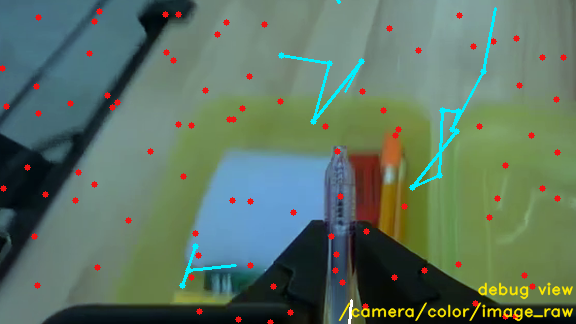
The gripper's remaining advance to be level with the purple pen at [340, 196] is 0.5 cm.
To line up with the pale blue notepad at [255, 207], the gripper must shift left.
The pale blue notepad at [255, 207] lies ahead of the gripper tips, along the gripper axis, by 7.1 cm.
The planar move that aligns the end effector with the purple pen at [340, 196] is 0.1 cm left and 1.1 cm up.
